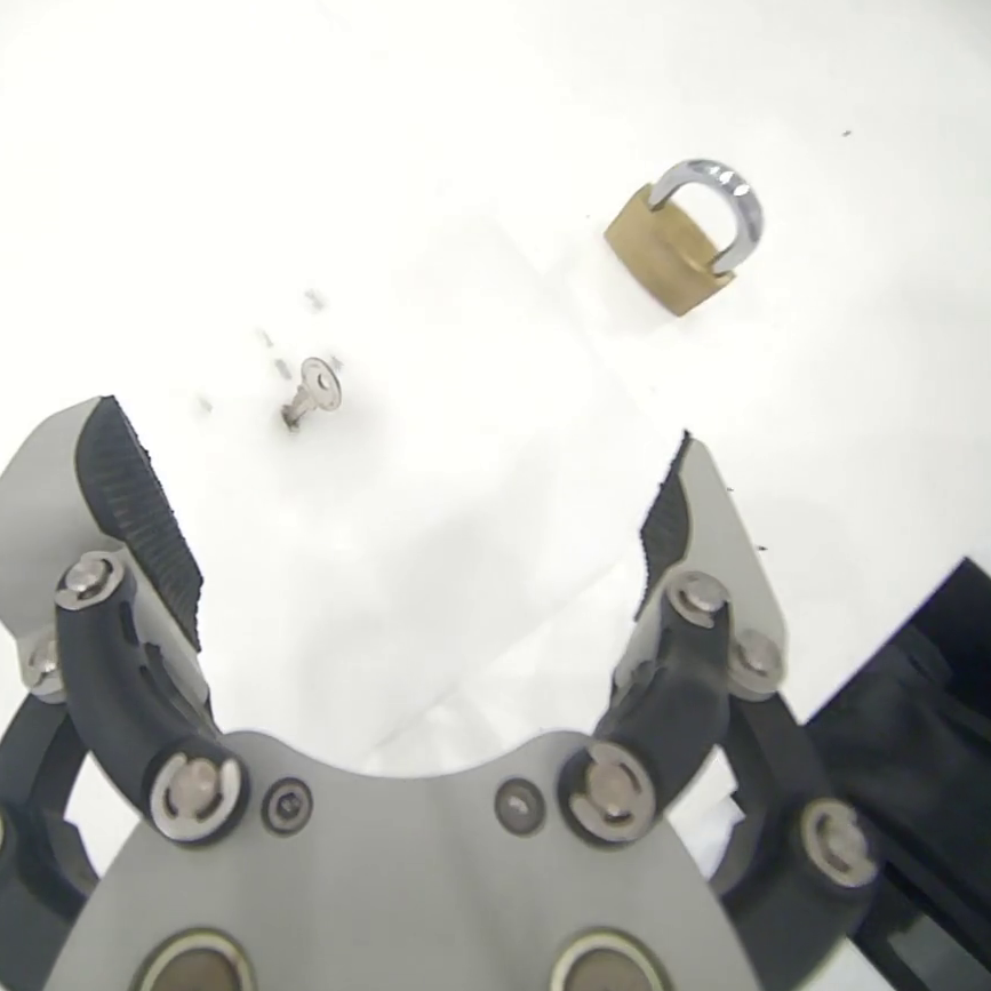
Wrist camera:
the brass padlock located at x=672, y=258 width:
4.0 centimeters
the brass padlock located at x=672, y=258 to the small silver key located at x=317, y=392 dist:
13.3 centimeters
